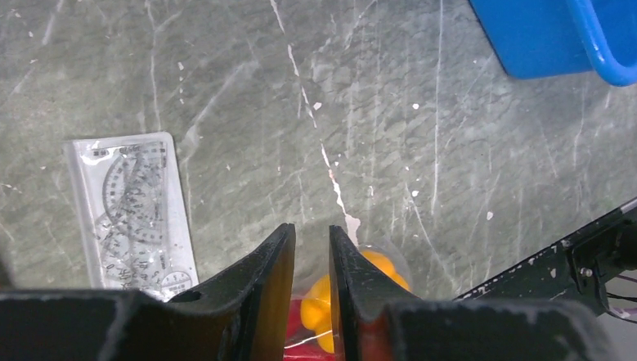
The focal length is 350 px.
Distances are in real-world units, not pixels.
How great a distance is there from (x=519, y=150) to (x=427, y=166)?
135mm

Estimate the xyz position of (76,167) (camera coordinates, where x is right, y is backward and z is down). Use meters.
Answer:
(-0.196, -0.288, -0.011)

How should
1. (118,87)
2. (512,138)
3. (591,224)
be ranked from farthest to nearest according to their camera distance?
(591,224), (512,138), (118,87)

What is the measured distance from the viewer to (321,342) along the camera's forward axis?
11.01 inches

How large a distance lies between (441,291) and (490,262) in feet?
0.247

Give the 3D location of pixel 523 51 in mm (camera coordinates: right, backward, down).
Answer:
(221, -376, -139)

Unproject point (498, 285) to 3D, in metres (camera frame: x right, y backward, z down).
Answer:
(0.219, -0.419, 0.127)

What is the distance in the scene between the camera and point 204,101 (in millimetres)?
321

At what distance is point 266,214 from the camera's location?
13.31 inches

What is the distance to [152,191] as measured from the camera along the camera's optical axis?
1.003 feet

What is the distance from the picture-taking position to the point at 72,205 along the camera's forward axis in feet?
0.952

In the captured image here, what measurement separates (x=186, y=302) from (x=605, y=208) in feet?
1.934

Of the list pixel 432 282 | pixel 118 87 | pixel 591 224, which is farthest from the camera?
pixel 591 224

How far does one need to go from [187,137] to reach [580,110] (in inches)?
19.34

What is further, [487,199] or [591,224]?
[591,224]

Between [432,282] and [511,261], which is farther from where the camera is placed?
[511,261]

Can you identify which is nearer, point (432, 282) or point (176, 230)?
point (176, 230)

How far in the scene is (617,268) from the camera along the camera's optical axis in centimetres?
46.7

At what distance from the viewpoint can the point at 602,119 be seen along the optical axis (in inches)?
18.60

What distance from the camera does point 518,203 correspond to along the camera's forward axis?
0.430m

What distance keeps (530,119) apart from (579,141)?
0.090 metres

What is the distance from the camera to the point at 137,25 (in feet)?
0.999

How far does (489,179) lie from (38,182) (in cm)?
44.8
